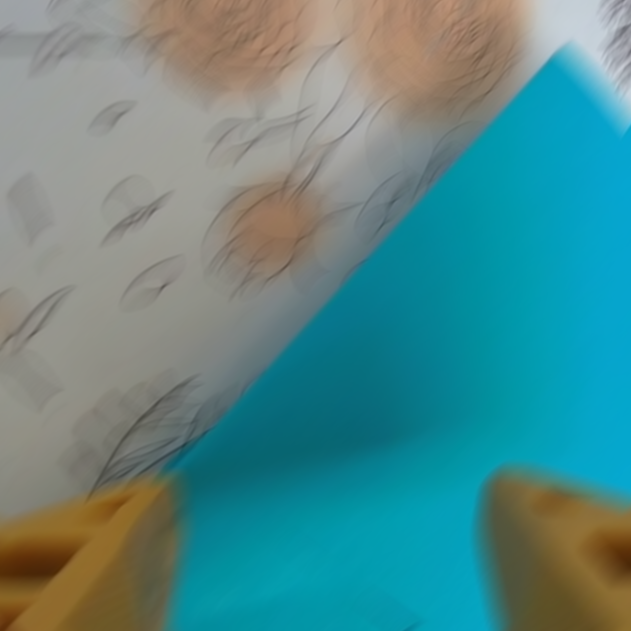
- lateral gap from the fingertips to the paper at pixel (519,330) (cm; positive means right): 4.0
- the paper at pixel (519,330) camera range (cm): 12.5
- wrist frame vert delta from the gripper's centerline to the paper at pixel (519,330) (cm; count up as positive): 0.9
